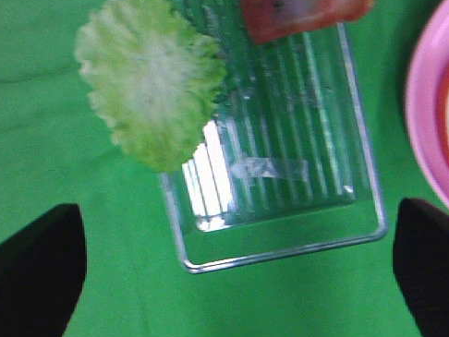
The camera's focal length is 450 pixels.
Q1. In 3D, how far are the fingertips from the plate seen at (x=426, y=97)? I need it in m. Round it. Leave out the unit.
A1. 0.24

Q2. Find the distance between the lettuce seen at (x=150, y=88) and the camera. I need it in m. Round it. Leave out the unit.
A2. 0.28

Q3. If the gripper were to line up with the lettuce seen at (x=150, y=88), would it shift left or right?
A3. left

